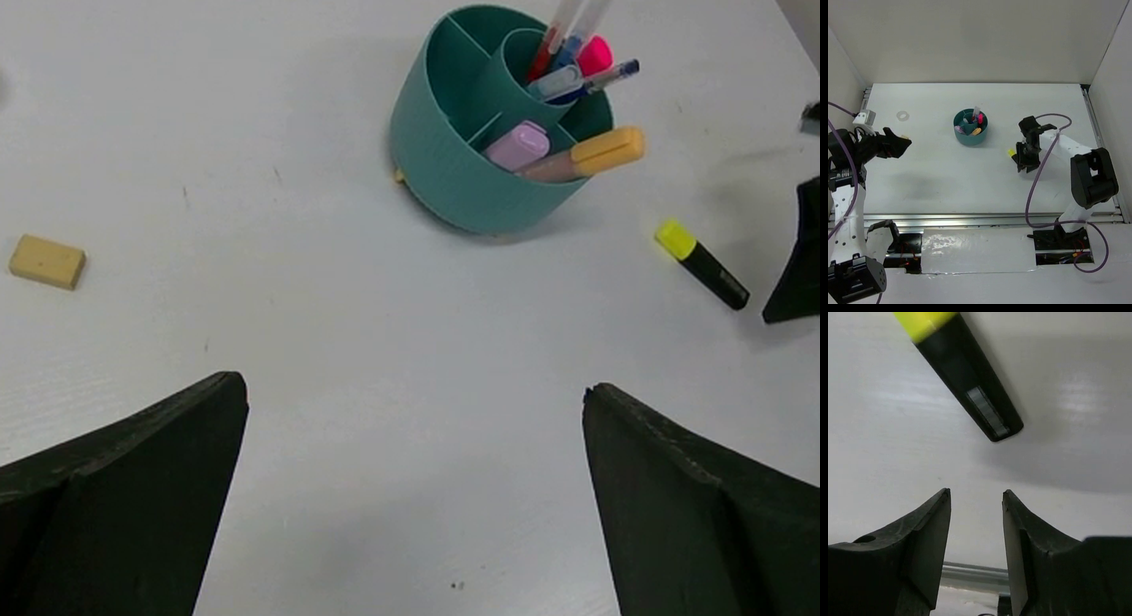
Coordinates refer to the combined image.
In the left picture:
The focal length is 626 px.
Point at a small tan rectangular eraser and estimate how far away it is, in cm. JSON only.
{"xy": [48, 261], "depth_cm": 34.7}
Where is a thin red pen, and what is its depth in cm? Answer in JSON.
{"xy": [555, 30], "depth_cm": 40.4}
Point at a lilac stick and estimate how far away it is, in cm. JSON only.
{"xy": [516, 143], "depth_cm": 35.2}
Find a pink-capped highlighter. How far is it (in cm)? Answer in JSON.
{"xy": [594, 54], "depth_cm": 41.1}
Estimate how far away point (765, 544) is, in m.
0.066
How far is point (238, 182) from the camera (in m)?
0.422
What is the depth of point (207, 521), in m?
0.128
